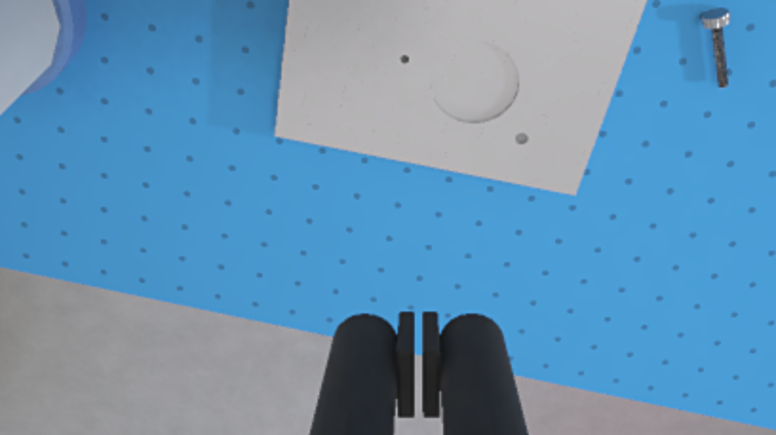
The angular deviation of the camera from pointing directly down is 34 degrees.
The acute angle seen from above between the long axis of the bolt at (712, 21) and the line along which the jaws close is 73 degrees.
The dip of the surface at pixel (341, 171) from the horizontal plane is 0 degrees.
